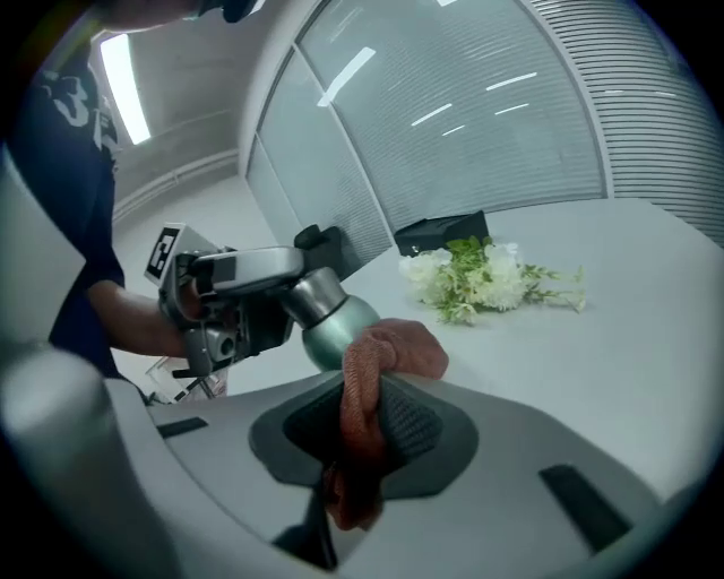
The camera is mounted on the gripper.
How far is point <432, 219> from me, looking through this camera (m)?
0.517
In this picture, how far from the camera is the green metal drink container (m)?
0.126
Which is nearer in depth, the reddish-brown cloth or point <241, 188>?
reddish-brown cloth
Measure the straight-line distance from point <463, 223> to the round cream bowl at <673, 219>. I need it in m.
No round cream bowl visible.
